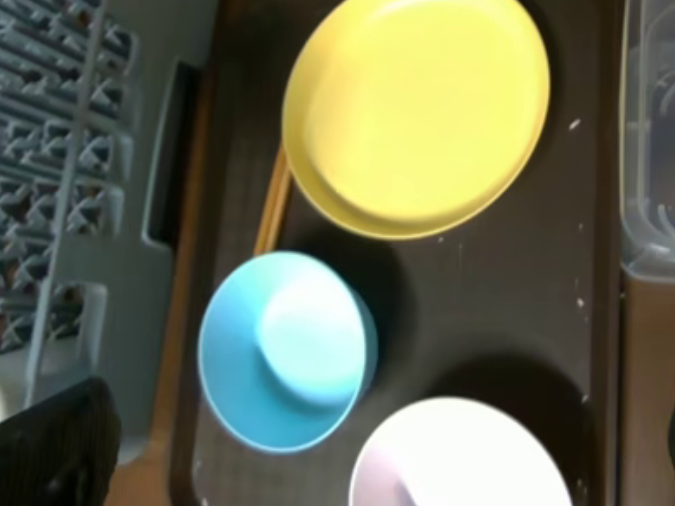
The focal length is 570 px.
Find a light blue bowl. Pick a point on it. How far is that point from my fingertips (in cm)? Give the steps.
Where the fingertips would meet: pixel (386, 431), depth ≈ 9.5 cm
Light blue bowl: pixel (285, 331), depth ≈ 39.2 cm
Ahead = object depth - fingertip depth = 39.2 - 9.5 = 29.7 cm
Right of the fingertips ≈ -7.0 cm
Down from the fingertips ≈ 4.0 cm
Straight-line distance = √(ahead² + right² + down²) = √(29.7² + (-7.0)² + 4.0²) = 30.8 cm
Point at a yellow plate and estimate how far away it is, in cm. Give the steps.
Location: (417, 96)
Edge pixels: (314, 204), (516, 2)
Span in pixels = √((516 - 314)² + (204 - 2)²) = 286 px
True span ≈ 18.4 cm
Depth = focal length · true span / span in pixels = 570 · 18.4 / 286 = 36.7 cm
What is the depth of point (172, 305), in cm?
44.3
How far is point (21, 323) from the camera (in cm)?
47.6
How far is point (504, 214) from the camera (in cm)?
35.0
